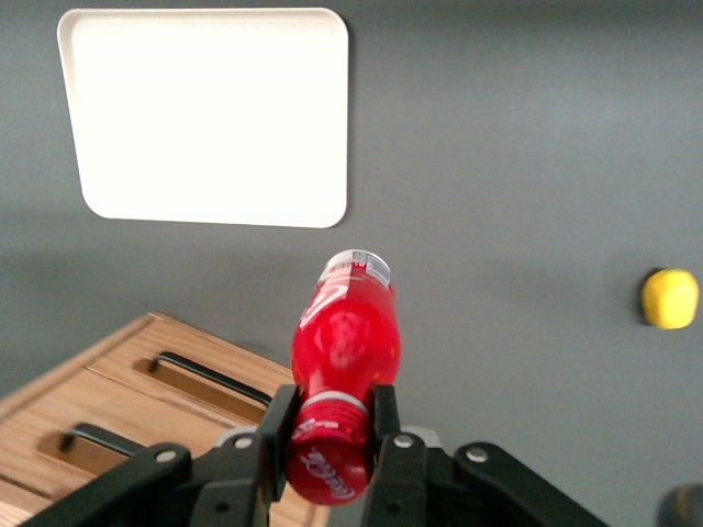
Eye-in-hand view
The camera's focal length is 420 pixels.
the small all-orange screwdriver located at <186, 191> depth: not found
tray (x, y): <210, 110>
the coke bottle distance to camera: 162 millimeters
